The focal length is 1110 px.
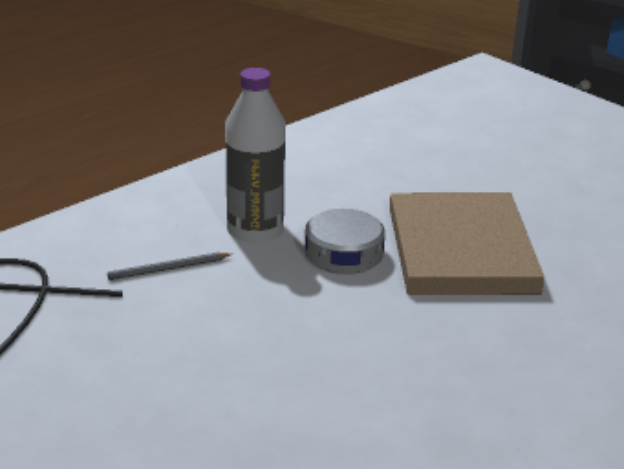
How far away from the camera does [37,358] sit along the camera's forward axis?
1028 mm

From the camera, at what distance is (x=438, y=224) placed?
1214 millimetres

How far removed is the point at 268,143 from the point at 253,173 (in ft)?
0.119

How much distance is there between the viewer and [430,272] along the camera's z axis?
113.2 centimetres

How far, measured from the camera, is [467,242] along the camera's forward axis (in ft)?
3.880

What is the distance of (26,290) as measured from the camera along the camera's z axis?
1.119 m

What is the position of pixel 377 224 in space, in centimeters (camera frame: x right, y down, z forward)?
(7.0, -1.1, 118.6)

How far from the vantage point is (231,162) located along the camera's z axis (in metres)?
1.175

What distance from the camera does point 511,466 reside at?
924mm

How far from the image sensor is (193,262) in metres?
1.166

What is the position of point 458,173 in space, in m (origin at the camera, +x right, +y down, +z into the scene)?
(0.178, -0.074, 1.363)

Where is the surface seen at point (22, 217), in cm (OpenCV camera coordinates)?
(-73.6, -4.5, 280.2)

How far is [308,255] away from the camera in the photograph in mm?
1177

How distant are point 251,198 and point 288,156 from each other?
21.6cm

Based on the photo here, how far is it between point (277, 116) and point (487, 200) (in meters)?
0.268

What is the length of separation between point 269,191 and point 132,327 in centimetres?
21.8
